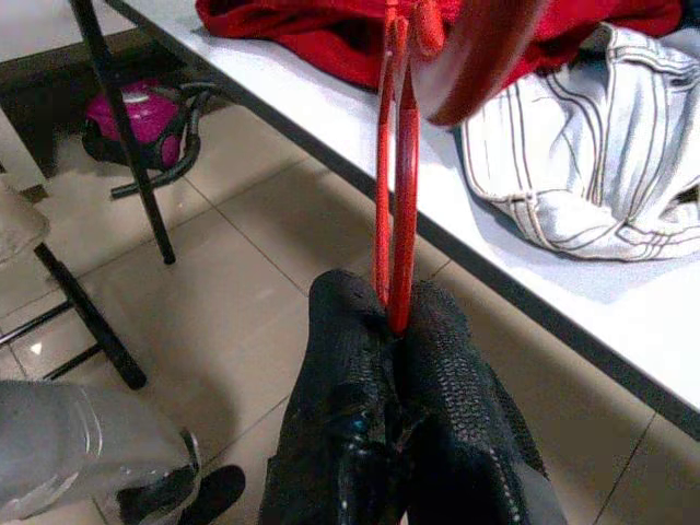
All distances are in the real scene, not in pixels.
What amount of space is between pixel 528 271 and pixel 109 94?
0.710 m

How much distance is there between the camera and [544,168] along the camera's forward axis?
239 millimetres

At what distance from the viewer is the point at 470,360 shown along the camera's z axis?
0.217 feet

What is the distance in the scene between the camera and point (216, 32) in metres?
0.316

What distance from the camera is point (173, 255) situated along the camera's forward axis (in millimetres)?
1037

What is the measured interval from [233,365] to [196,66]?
27.32 inches

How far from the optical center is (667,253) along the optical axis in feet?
0.683

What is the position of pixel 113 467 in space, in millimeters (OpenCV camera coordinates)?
(-194, 169, 361)

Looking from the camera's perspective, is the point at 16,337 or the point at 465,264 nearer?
the point at 465,264

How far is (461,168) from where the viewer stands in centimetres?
24.6

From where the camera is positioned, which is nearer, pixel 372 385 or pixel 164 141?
pixel 372 385

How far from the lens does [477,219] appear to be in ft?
0.732

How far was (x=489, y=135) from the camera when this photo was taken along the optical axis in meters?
0.246

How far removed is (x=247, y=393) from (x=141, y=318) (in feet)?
0.962

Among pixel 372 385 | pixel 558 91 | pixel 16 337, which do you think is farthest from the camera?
pixel 16 337

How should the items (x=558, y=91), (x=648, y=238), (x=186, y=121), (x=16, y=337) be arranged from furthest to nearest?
(x=186, y=121) → (x=16, y=337) → (x=558, y=91) → (x=648, y=238)

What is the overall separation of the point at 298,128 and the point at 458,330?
21.8 centimetres

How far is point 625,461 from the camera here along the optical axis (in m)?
0.828

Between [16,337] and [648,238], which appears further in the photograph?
[16,337]

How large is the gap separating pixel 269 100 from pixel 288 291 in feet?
2.481

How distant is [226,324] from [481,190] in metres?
0.815

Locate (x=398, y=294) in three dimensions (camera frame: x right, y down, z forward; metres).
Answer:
(0.008, 0.006, 0.076)

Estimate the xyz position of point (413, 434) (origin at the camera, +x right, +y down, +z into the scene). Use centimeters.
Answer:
(0.9, 2.3, 6.0)
